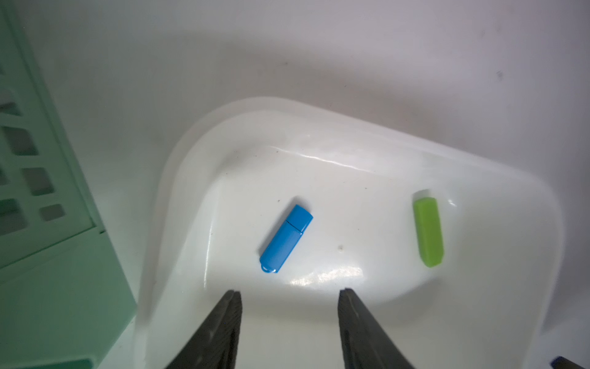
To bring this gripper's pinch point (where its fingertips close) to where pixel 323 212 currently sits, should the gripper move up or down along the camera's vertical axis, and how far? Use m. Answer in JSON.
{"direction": "up", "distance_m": 0.028}

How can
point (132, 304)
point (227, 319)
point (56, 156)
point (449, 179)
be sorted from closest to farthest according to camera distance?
point (227, 319), point (56, 156), point (132, 304), point (449, 179)

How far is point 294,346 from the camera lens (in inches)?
7.11

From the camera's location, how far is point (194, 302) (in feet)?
0.526

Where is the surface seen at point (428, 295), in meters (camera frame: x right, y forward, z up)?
(0.129, 0.197, -0.100)

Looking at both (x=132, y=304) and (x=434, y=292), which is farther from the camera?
(x=434, y=292)

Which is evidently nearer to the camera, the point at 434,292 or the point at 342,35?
the point at 342,35

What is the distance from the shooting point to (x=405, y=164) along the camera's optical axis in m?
0.175

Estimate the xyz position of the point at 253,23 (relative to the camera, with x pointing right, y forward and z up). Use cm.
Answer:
(-2.7, 14.4, 10.4)

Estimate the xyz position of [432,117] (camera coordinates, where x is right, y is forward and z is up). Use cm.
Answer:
(11.9, 17.5, 5.2)

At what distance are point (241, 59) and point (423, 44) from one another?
0.478 ft

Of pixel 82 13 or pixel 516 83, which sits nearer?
pixel 82 13

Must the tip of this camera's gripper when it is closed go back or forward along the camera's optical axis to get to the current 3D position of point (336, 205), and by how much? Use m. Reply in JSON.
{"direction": "forward", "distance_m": 0.074}

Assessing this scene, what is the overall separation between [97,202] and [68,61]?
8.4 cm

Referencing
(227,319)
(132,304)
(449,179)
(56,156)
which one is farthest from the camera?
(449,179)

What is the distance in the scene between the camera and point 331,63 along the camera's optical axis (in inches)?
6.15

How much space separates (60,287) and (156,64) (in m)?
0.131

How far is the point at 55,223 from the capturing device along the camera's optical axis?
0.113m

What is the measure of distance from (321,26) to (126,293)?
229 mm

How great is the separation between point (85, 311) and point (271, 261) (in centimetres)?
10.9

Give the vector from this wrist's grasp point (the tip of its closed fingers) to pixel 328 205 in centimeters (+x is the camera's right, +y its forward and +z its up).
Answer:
(2.9, 7.3, 3.3)

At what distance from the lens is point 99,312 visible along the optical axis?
0.122m

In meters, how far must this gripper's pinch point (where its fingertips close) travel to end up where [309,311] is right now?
0.099

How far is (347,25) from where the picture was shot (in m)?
0.155

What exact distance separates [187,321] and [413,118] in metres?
0.237

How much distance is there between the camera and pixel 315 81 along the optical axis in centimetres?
15.6

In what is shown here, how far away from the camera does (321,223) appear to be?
0.554 feet
